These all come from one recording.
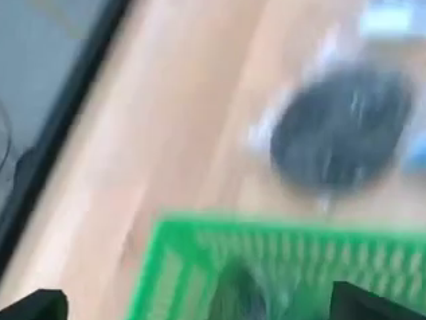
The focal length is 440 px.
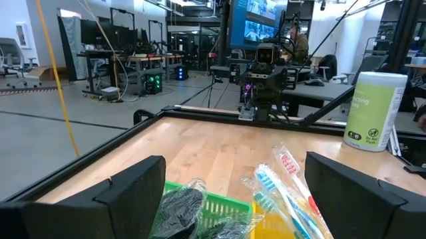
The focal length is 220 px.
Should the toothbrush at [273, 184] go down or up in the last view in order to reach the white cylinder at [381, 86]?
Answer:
Up
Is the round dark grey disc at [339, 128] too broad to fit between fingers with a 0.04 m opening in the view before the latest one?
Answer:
Yes
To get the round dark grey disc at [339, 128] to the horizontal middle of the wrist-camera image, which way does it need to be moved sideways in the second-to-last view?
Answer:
Left
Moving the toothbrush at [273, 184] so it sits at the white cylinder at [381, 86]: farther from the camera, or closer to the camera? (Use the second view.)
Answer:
Farther
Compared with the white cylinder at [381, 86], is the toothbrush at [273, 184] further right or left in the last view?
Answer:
Left
